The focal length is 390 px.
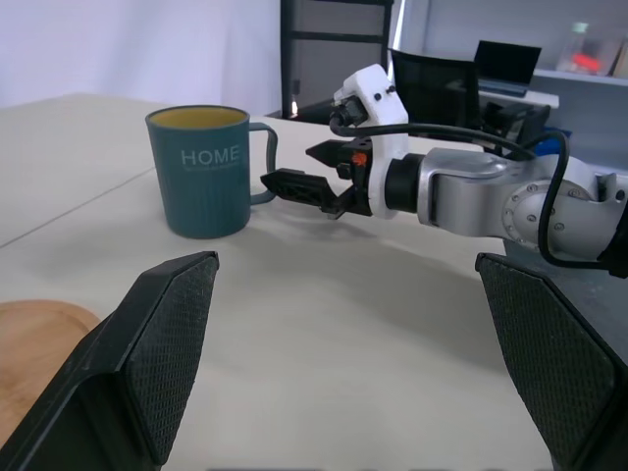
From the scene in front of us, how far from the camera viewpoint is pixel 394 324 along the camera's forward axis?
24.8 centimetres

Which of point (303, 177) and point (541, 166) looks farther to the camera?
point (303, 177)

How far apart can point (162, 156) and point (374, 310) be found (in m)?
0.193

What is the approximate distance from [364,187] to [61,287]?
23.0 centimetres

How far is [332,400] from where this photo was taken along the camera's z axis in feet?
0.650

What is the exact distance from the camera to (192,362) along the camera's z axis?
82mm

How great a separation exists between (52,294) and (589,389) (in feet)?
0.960

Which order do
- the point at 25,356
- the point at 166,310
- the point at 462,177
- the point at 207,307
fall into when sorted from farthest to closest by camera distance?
the point at 462,177 → the point at 25,356 → the point at 207,307 → the point at 166,310

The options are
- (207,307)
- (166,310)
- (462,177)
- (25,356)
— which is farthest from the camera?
(462,177)

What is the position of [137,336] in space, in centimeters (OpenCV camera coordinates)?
(-2.8, 1.6, 6.2)

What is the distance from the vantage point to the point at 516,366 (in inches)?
3.27

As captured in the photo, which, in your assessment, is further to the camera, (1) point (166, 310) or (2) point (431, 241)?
(2) point (431, 241)

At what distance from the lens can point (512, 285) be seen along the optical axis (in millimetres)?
88

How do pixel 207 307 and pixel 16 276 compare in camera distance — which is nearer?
pixel 207 307

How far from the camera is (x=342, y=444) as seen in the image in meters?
0.179

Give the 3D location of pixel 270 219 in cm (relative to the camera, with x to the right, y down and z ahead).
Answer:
(-4.0, -1.6, 35.9)

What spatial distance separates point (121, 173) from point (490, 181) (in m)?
0.383

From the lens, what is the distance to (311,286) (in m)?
0.277

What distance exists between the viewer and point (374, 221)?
0.363m

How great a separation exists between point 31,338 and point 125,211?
172 mm

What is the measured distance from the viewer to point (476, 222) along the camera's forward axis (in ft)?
0.887

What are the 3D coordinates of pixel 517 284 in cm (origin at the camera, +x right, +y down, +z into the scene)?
(4.5, 1.1, 8.6)

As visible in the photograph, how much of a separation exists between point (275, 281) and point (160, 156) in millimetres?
129
